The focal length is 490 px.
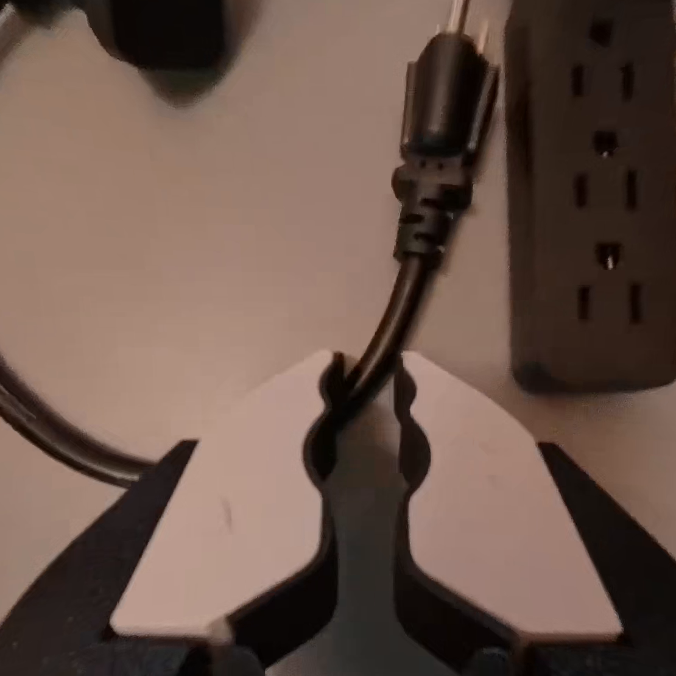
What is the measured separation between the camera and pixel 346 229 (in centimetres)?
15.4

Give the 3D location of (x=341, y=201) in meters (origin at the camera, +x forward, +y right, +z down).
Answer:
(0.155, 0.002, -0.039)

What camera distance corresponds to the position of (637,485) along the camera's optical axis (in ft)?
0.44

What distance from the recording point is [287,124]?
0.526 ft

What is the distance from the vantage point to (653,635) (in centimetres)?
5.5

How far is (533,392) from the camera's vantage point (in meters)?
0.14

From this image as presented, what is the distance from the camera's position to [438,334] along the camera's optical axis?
0.480ft

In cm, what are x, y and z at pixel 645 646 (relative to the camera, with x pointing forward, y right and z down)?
(5.4, 3.8, 3.9)

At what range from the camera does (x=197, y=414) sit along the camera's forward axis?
146 mm

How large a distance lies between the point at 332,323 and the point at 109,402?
7.0 centimetres

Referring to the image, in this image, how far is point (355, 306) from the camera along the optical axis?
0.490 feet

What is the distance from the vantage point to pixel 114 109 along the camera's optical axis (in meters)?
0.16

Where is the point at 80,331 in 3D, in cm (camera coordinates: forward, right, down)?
(15.2, -7.6, 0.0)
